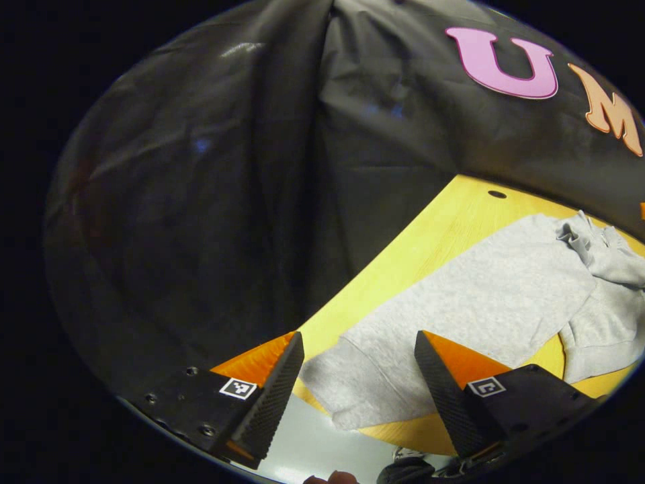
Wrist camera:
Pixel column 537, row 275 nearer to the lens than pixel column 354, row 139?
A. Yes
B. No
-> A
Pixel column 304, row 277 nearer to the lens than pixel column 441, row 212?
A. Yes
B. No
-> B
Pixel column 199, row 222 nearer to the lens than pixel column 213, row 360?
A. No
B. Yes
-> B
